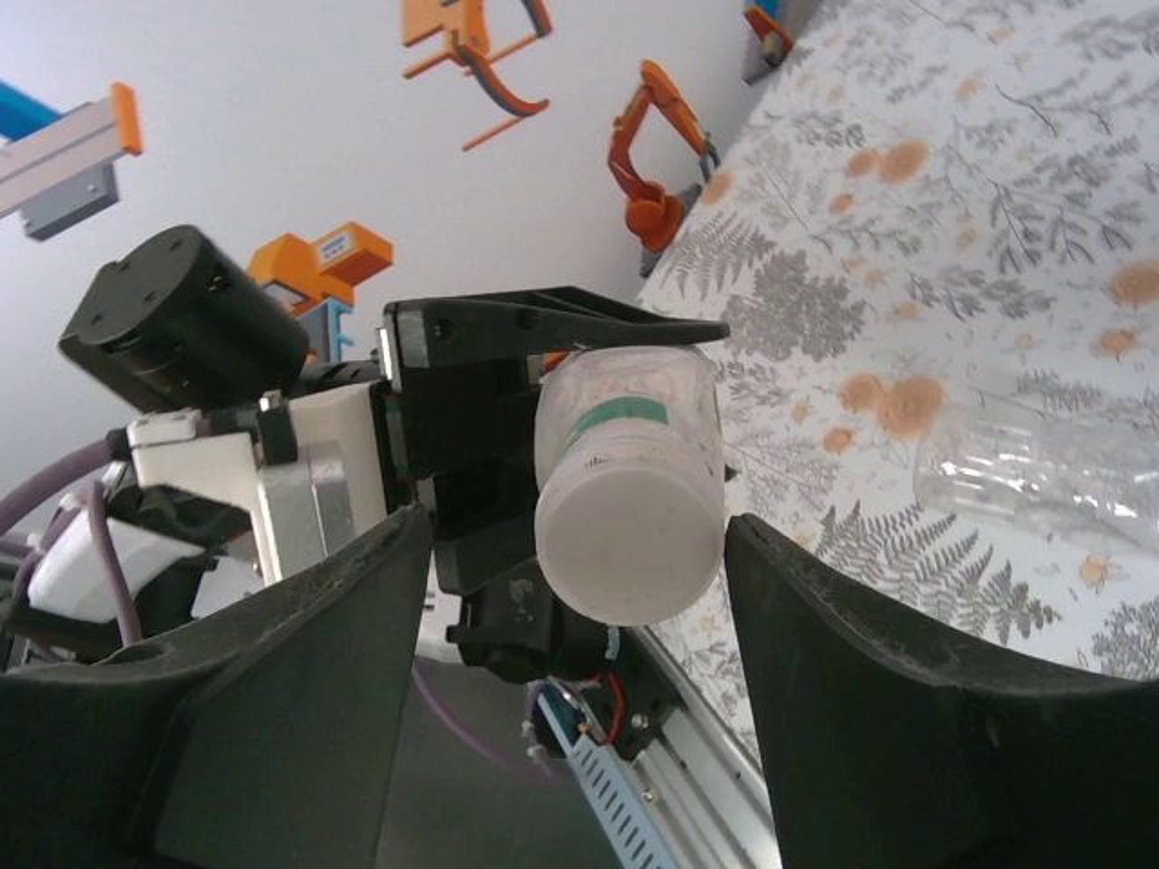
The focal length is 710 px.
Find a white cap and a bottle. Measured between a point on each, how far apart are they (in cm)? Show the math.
White cap: pixel (629, 515), depth ≈ 14.3 cm
Bottle: pixel (629, 444), depth ≈ 14.6 cm
Difference in the image plane ≈ 1.4 cm
Depth difference = 14.6 - 14.3 = 0.3 cm
Total distance = √(difference in the image plane² + depth difference²) = √(1.4² + 0.3²) = 1.4 cm
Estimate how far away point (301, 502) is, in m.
0.191
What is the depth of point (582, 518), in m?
0.144
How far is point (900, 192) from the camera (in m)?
0.561
